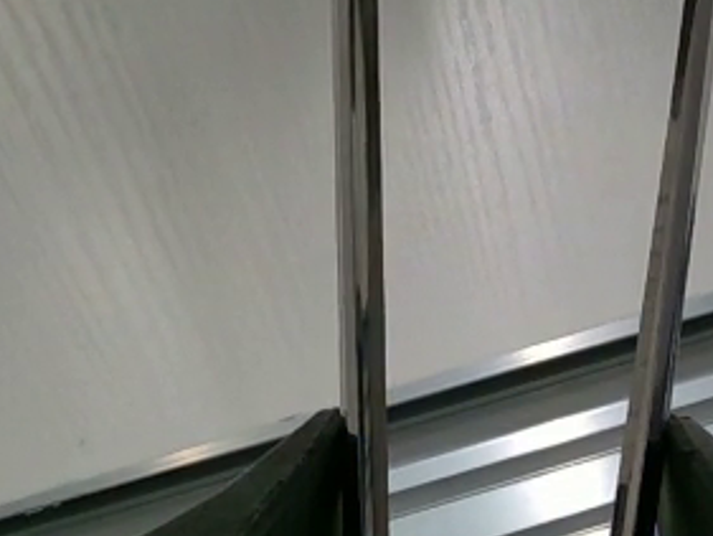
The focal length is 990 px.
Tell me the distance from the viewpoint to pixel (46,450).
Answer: 28.2 centimeters
